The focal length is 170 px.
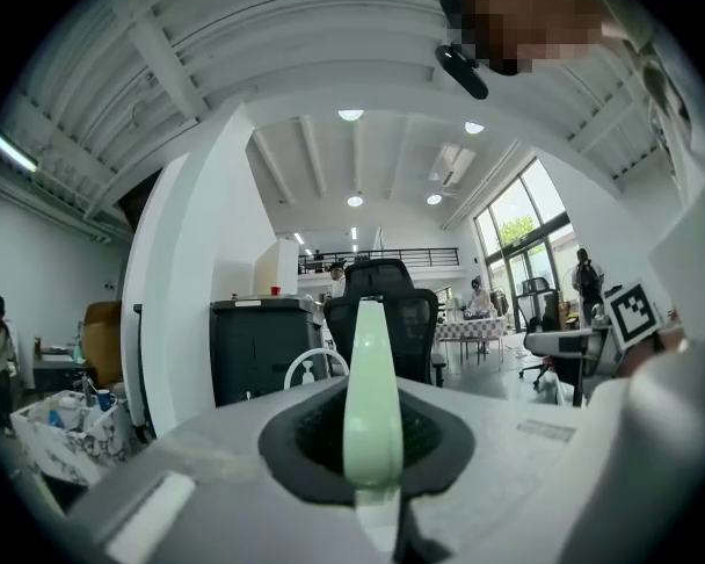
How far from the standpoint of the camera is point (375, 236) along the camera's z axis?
21.853 feet

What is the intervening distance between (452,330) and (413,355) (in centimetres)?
214.0

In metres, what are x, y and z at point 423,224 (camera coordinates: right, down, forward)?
(2.798, -2.277, 6.453)

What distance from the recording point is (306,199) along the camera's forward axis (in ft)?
21.246

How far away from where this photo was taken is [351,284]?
781mm

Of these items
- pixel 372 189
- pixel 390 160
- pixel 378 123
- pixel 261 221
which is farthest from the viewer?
pixel 372 189

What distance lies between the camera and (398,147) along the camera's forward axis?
439.0 cm

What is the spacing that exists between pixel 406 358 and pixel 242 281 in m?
2.224

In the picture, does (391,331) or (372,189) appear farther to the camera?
(372,189)

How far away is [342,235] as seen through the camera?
21.966 ft

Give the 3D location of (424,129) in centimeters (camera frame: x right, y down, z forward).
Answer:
(190.3, -408.7, 362.4)

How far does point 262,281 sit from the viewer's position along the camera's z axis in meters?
2.110

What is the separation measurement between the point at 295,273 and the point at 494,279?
595.9 centimetres

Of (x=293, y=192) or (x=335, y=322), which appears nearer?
(x=335, y=322)

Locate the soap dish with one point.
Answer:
[372,391]

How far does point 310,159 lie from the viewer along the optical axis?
493.6 centimetres

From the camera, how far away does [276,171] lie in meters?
5.036

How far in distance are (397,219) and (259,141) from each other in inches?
209.90
